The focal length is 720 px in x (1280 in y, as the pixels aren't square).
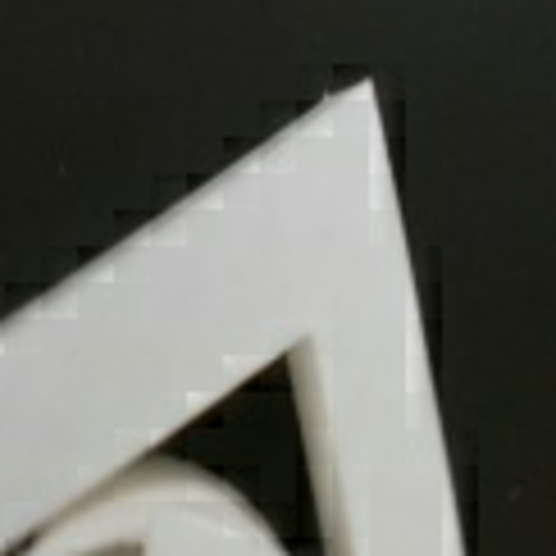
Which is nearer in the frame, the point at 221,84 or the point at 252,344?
the point at 252,344

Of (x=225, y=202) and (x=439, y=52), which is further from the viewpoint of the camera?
(x=439, y=52)

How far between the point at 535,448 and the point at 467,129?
0.047 meters

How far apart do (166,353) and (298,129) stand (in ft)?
0.109

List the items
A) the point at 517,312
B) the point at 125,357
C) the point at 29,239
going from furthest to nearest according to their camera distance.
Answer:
the point at 517,312 → the point at 29,239 → the point at 125,357

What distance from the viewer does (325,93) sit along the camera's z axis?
0.529 feet

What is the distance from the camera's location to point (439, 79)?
167 millimetres

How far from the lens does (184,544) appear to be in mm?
127

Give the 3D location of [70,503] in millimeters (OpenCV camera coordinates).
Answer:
(-36, 22, 123)

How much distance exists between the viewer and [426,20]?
0.166 m

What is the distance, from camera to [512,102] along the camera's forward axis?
17.2 cm

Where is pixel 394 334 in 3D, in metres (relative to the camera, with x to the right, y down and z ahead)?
(0.022, 0.006, 0.137)

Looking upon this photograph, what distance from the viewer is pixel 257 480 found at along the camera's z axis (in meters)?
0.161

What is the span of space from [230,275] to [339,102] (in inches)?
1.06

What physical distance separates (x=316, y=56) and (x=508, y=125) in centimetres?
4.7

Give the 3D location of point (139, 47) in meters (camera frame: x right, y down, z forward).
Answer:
(-0.029, -0.027, 0.151)

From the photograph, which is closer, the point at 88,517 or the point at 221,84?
the point at 88,517

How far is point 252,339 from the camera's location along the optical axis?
130 mm

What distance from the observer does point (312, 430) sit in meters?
0.142

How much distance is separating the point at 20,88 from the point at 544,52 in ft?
0.387

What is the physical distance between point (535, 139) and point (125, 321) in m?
0.102

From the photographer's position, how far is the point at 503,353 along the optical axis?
6.86 inches

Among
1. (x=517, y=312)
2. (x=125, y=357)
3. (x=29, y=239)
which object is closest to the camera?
(x=125, y=357)
